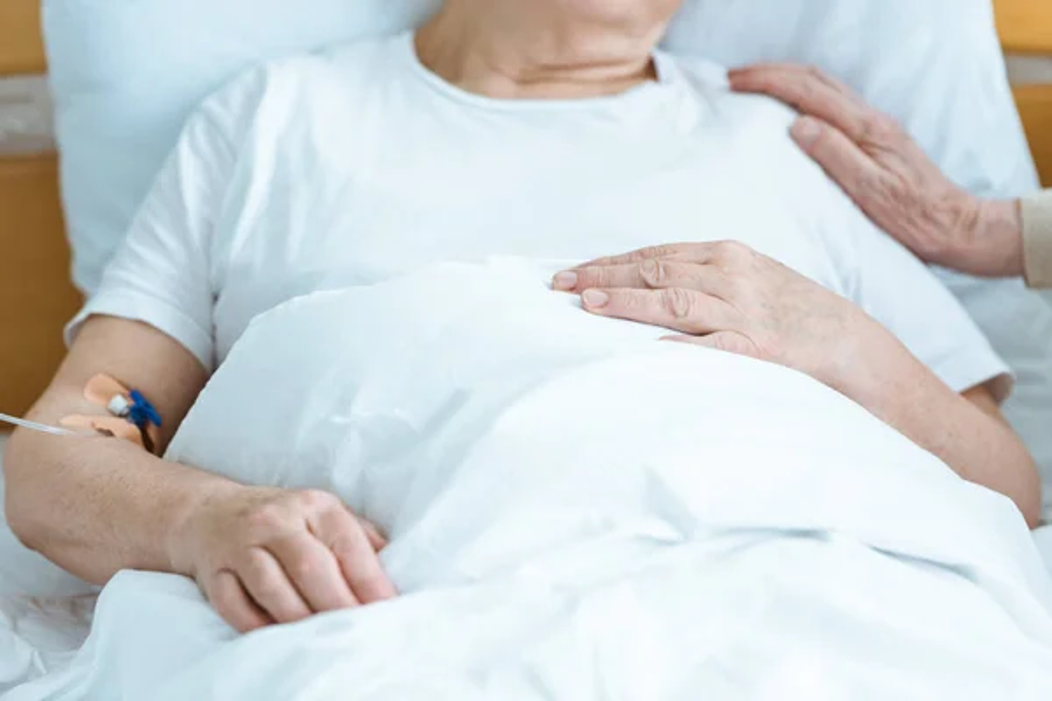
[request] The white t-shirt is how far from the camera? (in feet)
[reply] ~4.0 feet.
